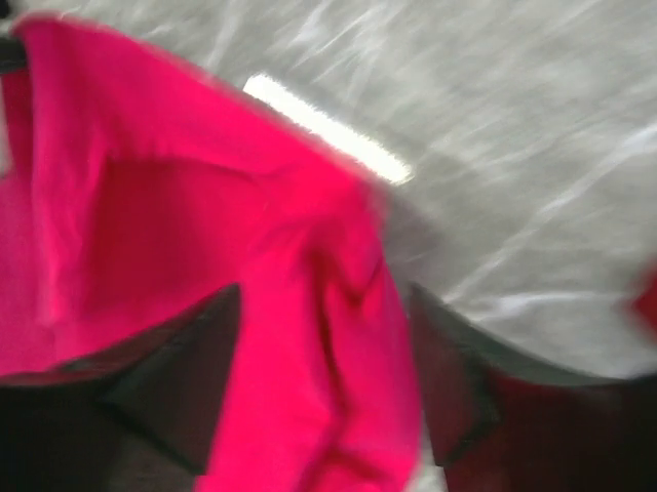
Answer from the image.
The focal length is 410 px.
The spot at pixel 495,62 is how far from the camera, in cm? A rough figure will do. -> Approximately 24 centimeters
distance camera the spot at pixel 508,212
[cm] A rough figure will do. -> Approximately 24 centimeters
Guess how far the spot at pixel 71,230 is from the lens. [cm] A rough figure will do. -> Approximately 28 centimeters
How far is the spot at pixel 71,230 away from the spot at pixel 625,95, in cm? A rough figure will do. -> Approximately 36 centimeters
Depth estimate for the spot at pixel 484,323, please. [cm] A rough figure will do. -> Approximately 25 centimeters
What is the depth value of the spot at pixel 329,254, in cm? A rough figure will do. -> Approximately 25 centimeters
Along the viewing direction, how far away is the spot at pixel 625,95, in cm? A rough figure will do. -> Approximately 22 centimeters
